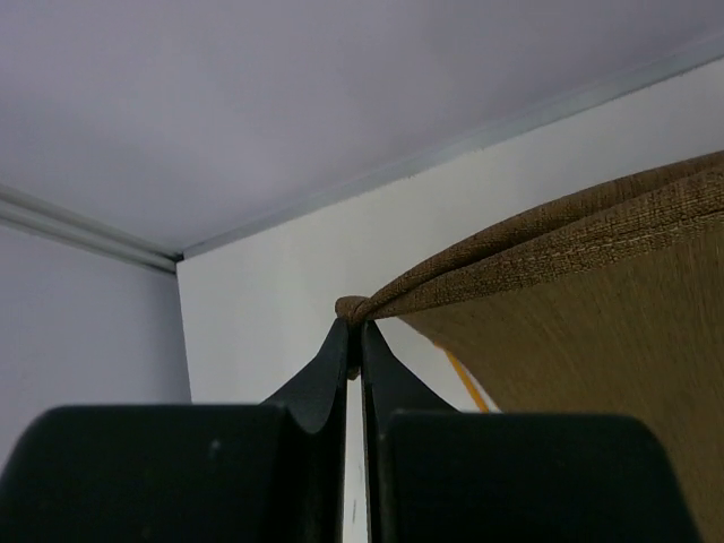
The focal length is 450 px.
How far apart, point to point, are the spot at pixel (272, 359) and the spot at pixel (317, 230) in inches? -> about 7 inches
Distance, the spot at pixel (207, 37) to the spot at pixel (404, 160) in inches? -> about 12 inches
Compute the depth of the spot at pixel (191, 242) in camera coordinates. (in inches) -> about 26 inches
